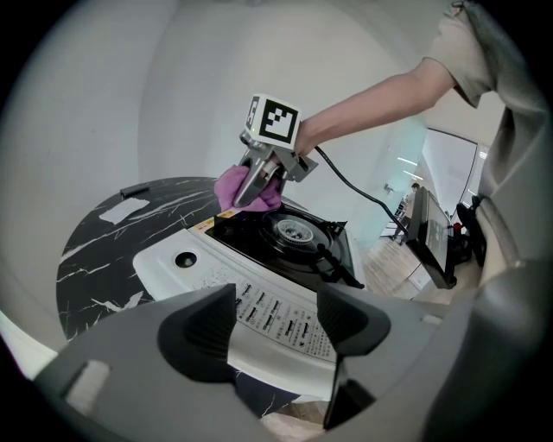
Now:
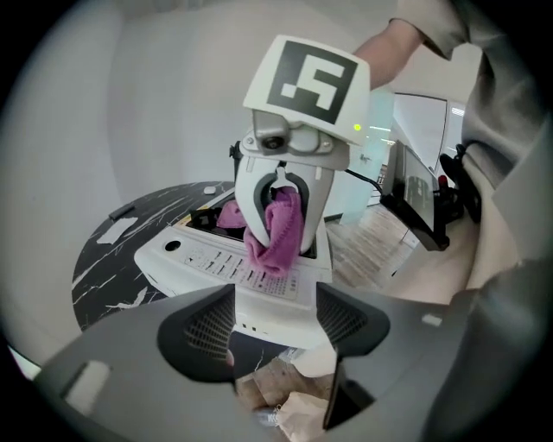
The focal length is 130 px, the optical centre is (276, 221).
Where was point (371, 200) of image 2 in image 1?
[385, 231]
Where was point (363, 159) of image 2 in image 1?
[386, 189]
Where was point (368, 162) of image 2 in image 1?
[391, 193]
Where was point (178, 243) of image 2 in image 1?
[193, 258]
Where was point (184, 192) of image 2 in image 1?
[204, 186]
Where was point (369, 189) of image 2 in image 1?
[386, 220]
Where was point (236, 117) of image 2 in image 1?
hidden
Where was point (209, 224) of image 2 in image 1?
[234, 237]
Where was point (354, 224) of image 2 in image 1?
[364, 253]
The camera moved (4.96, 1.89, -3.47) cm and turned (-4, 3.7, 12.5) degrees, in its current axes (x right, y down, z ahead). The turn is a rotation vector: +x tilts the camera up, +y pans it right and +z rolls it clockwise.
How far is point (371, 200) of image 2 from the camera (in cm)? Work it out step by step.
In image 1: (385, 231)
Lens distortion: too large to triangulate
Depth ≈ 267.9 cm
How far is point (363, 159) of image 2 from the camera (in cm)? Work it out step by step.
In image 1: (386, 189)
Lens distortion: too large to triangulate
Depth ≈ 142.4 cm
